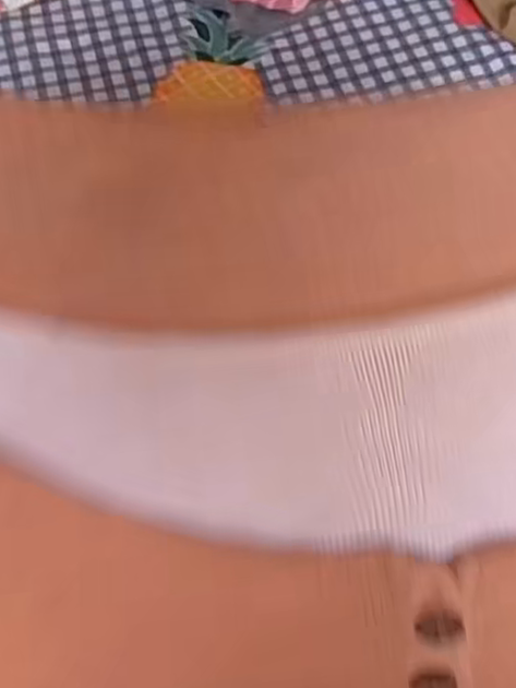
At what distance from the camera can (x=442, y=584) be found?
6.48 inches

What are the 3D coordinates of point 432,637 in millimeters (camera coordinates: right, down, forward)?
(41, 67, 169)

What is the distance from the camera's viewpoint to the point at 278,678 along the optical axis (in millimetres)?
181

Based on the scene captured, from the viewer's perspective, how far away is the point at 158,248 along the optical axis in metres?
0.134

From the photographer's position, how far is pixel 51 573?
0.529 feet

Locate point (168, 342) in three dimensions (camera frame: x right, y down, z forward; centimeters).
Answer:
(-1.6, 0.0, 14.1)

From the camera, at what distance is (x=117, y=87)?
0.817m

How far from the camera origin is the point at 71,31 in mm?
868

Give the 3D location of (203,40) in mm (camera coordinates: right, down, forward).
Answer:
(-55, -334, 836)

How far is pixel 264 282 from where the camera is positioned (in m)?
0.140

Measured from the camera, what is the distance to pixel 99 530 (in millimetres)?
157

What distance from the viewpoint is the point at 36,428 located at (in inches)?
5.74
